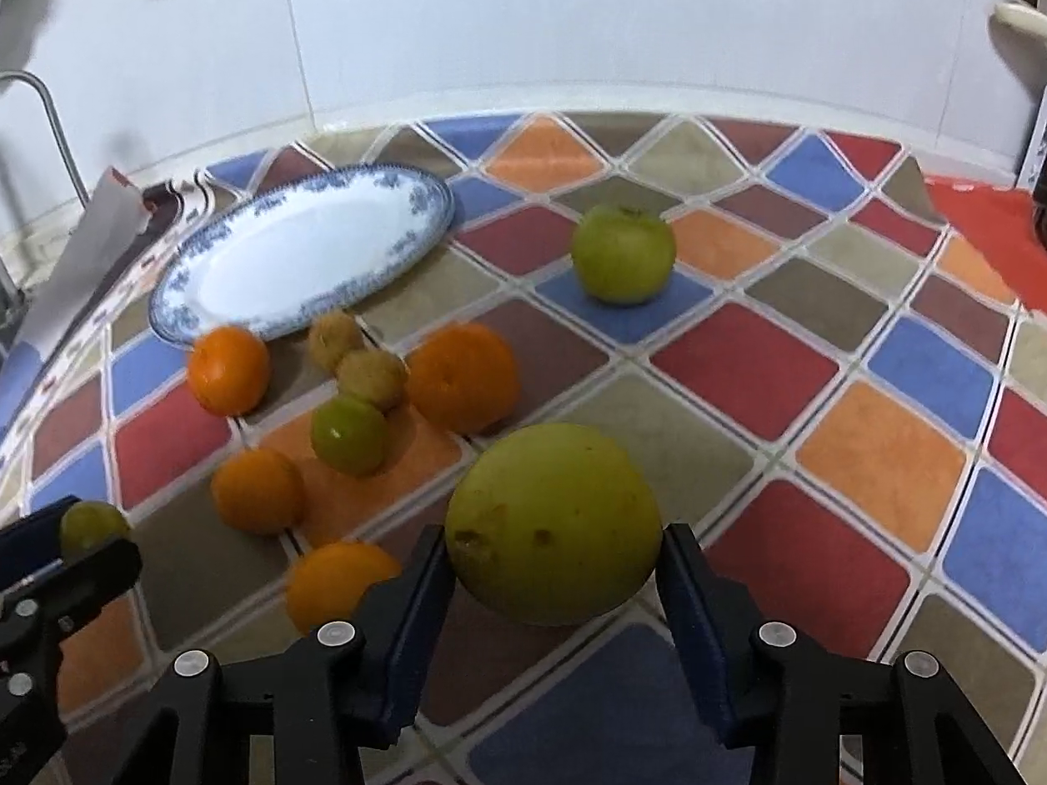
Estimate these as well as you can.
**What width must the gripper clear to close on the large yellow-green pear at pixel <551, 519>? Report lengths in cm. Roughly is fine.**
4cm

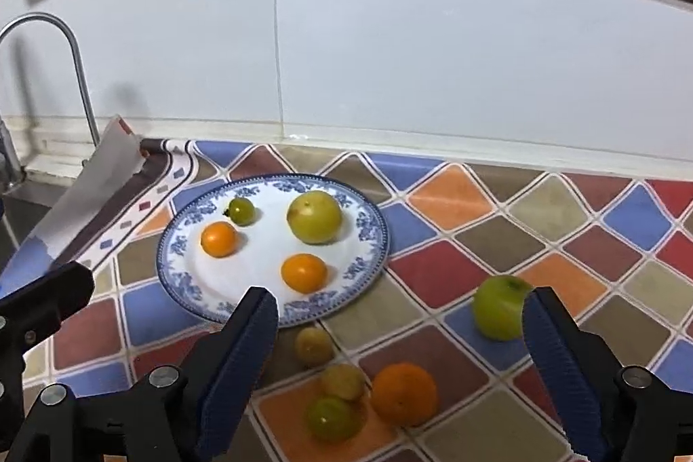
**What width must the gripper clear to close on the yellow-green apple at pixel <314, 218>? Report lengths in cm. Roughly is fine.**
5cm

